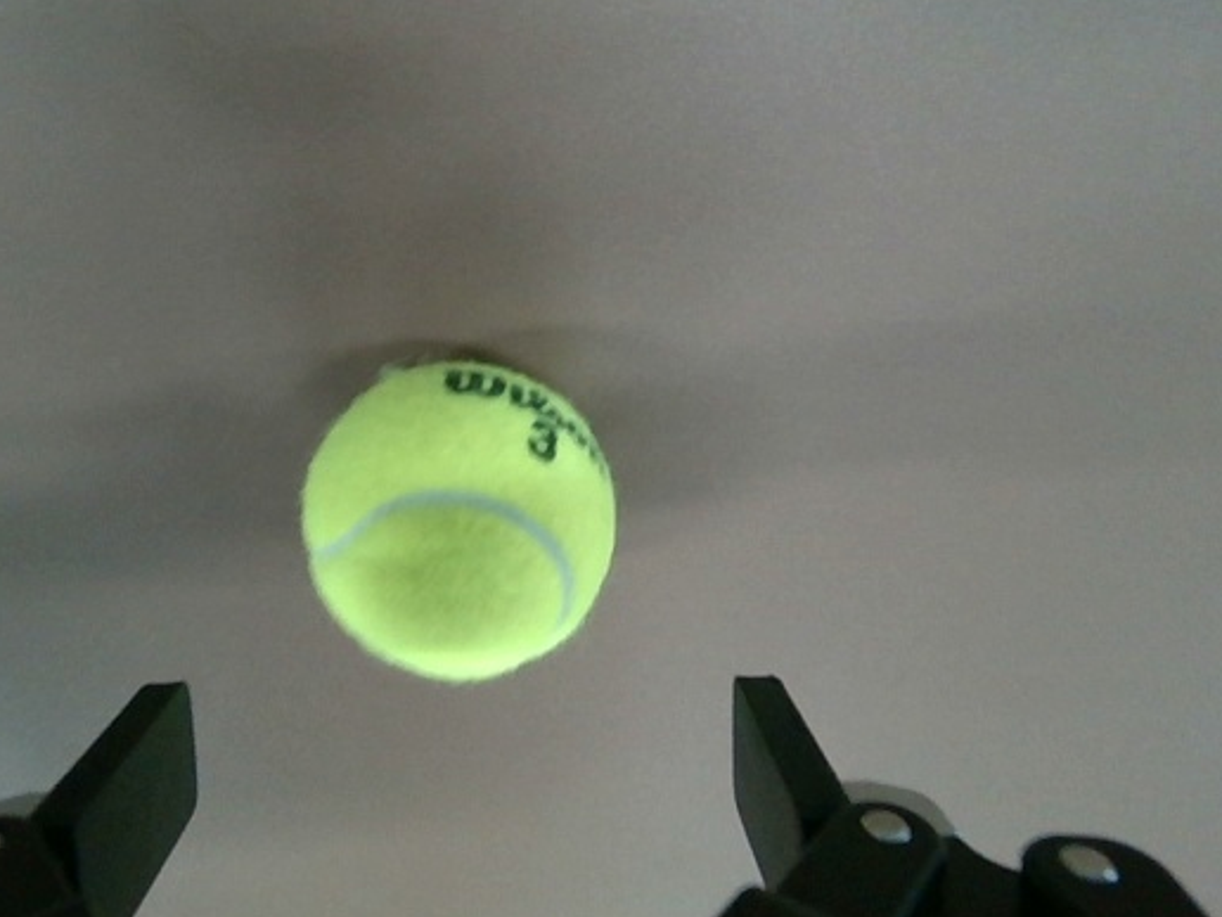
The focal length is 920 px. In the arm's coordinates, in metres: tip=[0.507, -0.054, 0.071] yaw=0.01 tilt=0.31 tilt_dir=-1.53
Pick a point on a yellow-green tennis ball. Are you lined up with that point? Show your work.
Yellow-green tennis ball: pixel (458, 494)
Going straight down, the gripper lands at: (467, 620)
Error right in the image ≈ -0.002 m
Error up in the image ≈ 0.025 m
Image right, in the arm's axes = (cos(yaw), sin(yaw)) = (cos(0.01), sin(0.01)) = (1.000, 0.010)
Image up, in the arm's axes = (-sin(yaw), cos(yaw)) = (-0.010, 1.000)
Move = error right · image right + error up · image up = -0.002 · (1.000, 0.010) + 0.025 · (-0.010, 1.000) = (-0.002, 0.025) m
Goal = tip + move = (0.507, -0.054) + (-0.002, 0.025) = (0.505, -0.029) m
Distance to move = √((-0.002)² + 0.025²) = 0.025 m
Lined up (within 0.02 m)? 0.025 ≥ 0.02, so no
